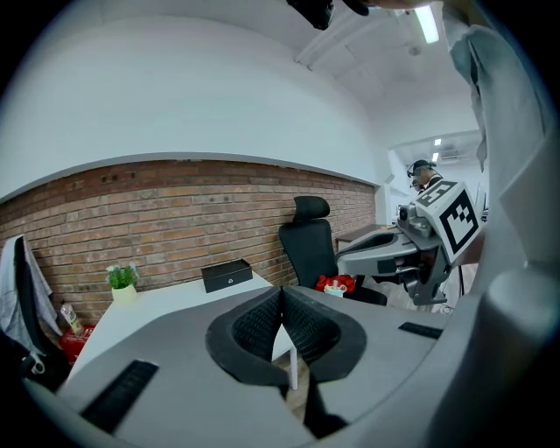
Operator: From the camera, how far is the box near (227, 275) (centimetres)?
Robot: 60.2
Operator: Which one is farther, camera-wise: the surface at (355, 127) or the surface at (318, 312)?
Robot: surface at (355, 127)
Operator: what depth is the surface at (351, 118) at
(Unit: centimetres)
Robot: 153.2
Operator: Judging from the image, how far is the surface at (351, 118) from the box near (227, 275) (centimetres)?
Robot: 241.6
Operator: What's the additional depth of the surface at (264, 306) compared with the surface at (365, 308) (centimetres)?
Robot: 2.2
